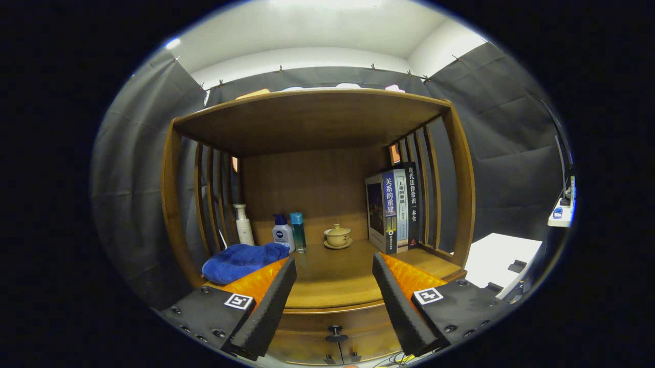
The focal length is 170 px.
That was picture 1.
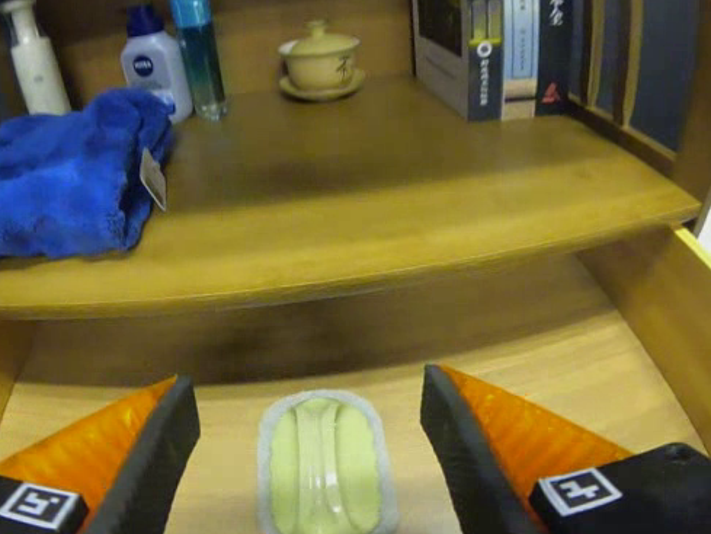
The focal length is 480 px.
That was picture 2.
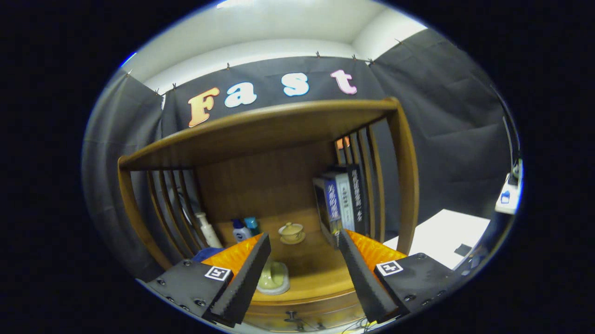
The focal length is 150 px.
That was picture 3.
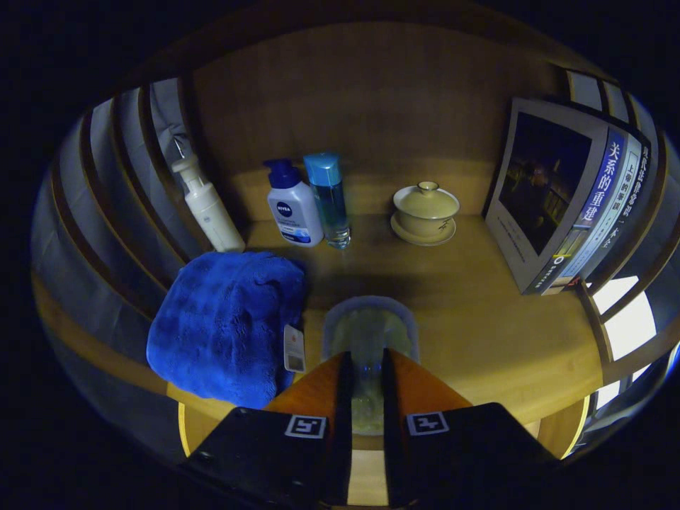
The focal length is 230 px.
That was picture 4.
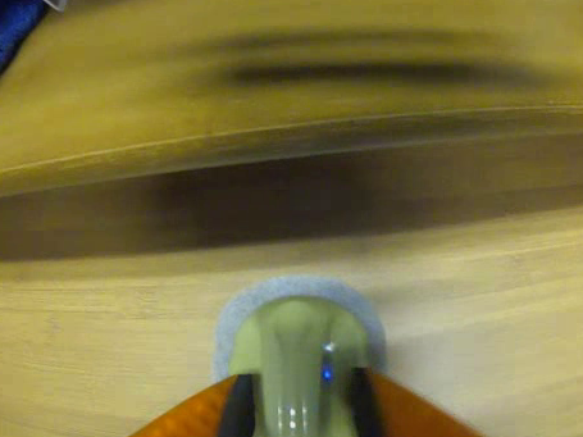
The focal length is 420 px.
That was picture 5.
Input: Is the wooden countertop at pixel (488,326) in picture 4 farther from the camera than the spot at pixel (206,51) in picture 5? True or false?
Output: True
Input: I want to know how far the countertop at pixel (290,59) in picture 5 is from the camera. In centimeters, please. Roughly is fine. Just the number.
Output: 11
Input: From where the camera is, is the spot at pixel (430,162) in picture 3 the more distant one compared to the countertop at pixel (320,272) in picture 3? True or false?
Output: True
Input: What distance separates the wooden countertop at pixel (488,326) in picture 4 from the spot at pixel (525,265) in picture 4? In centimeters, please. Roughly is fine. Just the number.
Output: 10
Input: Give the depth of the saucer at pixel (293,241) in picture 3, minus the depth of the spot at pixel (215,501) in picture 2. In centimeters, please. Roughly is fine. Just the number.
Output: 20
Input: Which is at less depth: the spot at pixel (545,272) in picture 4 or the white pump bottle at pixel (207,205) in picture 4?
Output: spot at pixel (545,272) in picture 4
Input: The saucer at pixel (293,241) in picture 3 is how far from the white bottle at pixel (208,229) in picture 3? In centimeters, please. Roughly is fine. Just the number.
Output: 30
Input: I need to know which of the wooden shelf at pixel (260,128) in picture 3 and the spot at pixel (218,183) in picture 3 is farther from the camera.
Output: spot at pixel (218,183) in picture 3
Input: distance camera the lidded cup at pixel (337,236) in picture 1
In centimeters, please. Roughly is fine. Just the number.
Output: 48
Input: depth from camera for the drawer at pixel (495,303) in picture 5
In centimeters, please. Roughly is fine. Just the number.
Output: 20
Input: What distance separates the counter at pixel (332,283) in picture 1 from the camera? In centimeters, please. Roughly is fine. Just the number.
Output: 29
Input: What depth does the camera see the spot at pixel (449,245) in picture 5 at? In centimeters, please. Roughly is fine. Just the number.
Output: 21
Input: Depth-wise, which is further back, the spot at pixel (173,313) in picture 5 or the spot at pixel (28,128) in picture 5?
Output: spot at pixel (173,313) in picture 5
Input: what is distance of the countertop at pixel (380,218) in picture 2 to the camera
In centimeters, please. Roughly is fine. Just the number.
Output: 29
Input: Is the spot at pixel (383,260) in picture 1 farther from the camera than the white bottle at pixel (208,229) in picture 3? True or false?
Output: False
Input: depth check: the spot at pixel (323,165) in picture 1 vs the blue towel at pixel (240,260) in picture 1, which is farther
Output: spot at pixel (323,165) in picture 1
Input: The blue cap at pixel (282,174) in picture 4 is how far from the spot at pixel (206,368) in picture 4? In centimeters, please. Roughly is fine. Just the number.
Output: 23
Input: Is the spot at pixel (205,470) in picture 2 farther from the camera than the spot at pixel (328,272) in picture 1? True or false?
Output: False
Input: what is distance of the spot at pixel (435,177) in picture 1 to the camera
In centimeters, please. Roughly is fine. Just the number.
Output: 33
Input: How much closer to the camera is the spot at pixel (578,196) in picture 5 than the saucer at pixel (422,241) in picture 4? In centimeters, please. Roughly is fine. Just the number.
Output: 7
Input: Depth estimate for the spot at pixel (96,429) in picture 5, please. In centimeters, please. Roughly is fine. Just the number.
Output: 18
